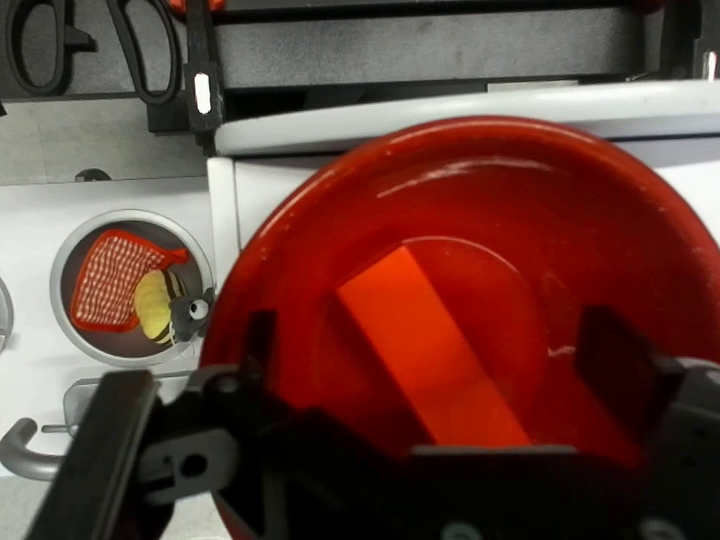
Prompt: Need depth of the flat orange strip near (407, 331) from the camera.
Response: Approx. 18.7cm.

Prompt: Is the surface at (442, 302) more than 10cm from where the picture was taken? True or false?
Response: True.

Prompt: the surface at (76, 403) or the surface at (257, 274) nearer to camera
Response: The surface at (257, 274).

